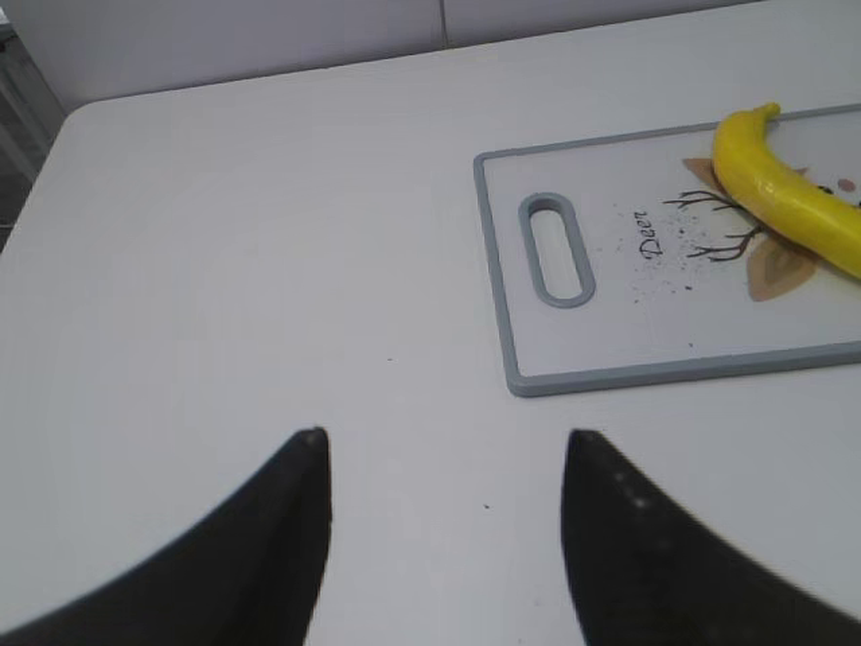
left or right from the gripper to the banana = right
remaining end effector advance to the banana (cm) = 30
